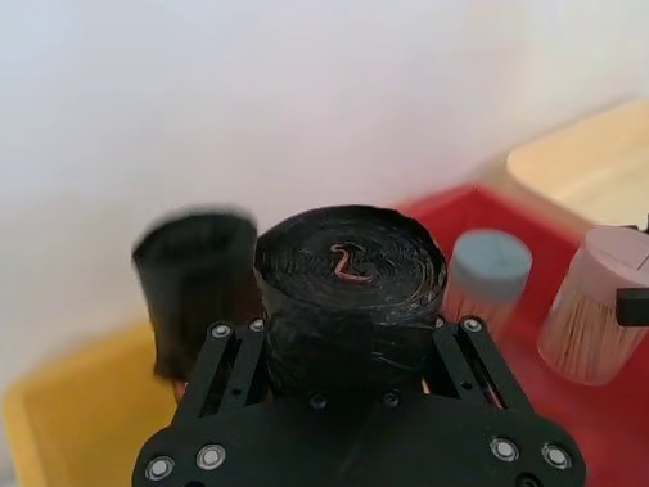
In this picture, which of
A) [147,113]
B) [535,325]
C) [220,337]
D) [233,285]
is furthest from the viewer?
[535,325]

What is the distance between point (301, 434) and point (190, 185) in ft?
0.634

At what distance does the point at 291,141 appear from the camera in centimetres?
30.8

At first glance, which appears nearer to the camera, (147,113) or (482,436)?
(482,436)

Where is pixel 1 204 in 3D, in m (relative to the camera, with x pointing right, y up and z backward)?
(-0.142, 0.017, -0.221)

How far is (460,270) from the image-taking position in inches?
12.77

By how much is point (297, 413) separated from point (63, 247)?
0.609 feet

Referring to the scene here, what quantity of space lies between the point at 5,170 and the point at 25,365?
11.4 cm

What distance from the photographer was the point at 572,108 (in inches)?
20.65

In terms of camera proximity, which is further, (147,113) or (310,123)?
(310,123)

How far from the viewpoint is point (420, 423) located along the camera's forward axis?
0.364ft

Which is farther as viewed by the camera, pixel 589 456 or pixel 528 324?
pixel 528 324

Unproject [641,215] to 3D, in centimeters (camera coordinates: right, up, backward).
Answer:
(33.3, 3.0, -52.3)

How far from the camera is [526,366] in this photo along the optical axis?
14.20 inches

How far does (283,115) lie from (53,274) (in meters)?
0.150

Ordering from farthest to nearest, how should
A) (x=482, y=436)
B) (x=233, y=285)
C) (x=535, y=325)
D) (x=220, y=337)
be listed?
(x=535, y=325) > (x=233, y=285) > (x=220, y=337) > (x=482, y=436)

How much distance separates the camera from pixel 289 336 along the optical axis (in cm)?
12.1

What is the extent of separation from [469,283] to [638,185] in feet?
1.228

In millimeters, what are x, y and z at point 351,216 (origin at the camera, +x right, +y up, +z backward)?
(8, 8, -140)

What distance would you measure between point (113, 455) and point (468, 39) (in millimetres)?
367

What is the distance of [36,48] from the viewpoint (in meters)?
0.198

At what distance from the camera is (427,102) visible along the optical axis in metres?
0.374

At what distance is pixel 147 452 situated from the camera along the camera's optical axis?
0.106 metres
